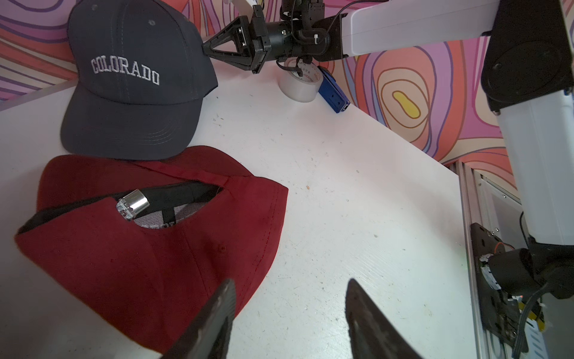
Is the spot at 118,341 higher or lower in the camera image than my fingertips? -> Lower.
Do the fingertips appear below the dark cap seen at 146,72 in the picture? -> Yes.
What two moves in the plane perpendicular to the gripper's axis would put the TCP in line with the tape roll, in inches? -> Right: 1.1 inches, up: 2.0 inches.
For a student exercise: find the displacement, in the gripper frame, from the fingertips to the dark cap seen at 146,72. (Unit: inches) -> Left: 7.8 inches, up: 3.2 inches, forward: 9.8 inches.
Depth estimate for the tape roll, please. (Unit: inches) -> 17.7 inches.
